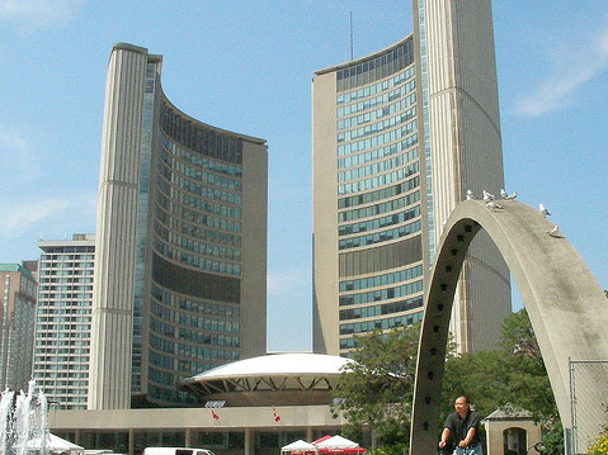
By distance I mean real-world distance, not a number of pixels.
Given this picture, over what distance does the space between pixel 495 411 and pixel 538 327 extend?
148ft

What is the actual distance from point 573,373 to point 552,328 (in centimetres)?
106

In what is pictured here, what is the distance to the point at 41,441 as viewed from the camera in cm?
4460

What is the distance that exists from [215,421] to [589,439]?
62037 mm

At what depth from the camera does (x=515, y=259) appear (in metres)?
15.0

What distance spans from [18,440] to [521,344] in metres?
32.8

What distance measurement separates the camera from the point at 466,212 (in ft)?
62.2

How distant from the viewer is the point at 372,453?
42543mm

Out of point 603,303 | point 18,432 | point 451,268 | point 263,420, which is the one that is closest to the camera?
point 603,303

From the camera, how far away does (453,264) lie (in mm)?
21571

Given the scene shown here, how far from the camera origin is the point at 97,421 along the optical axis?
74.9 m

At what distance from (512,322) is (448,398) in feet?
18.9

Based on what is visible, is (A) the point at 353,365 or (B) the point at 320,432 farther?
(B) the point at 320,432

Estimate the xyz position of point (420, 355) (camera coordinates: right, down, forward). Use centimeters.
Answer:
(346, 379, 2335)

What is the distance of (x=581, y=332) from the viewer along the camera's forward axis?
13.3m

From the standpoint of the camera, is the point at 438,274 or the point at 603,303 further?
the point at 438,274

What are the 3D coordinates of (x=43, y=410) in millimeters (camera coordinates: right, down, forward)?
(-15421, 10850, 47372)

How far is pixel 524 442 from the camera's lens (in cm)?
6001

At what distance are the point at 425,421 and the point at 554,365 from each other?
11.1m

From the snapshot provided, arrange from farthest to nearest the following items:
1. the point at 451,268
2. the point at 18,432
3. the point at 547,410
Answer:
the point at 18,432 > the point at 547,410 > the point at 451,268

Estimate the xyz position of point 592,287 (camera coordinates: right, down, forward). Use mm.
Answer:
(5278, 1093, 14402)

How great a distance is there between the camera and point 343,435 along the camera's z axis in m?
50.4

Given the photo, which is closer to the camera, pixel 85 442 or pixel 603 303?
pixel 603 303
